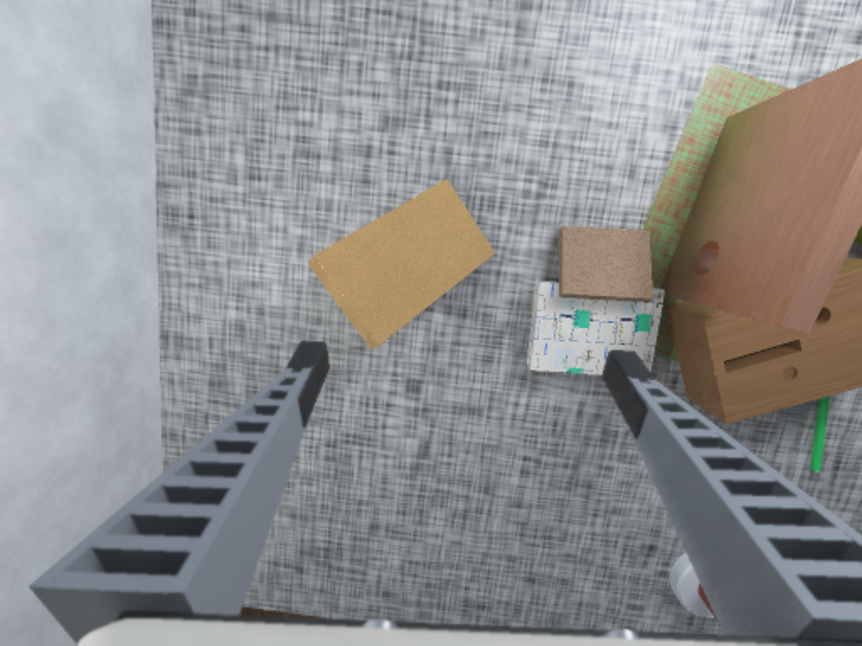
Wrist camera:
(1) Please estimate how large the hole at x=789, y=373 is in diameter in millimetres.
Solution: About 14 mm.
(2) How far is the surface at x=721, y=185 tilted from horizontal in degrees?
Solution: About 90 degrees.
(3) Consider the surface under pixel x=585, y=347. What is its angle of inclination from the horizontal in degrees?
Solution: About 0 degrees.
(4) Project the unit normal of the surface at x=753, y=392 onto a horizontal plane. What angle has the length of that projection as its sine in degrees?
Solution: About 0 degrees.
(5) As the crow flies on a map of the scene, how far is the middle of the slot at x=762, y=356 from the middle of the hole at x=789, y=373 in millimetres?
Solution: About 34 mm.
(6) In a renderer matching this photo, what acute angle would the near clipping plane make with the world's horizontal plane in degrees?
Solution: About 12 degrees.
